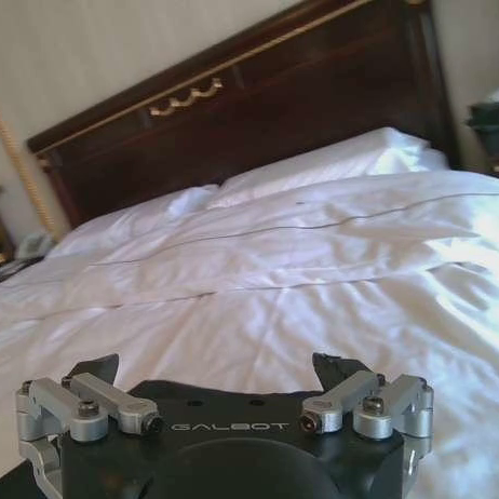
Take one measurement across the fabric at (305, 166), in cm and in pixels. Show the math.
Actual size ≈ 73.7 cm
Opposite edges: (226, 182), (427, 144)
Size in pixels = √((427 - 226)² + (182 - 144)²) = 205 px
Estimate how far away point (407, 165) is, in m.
1.23
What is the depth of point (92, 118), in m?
2.09
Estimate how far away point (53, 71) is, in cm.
213.8
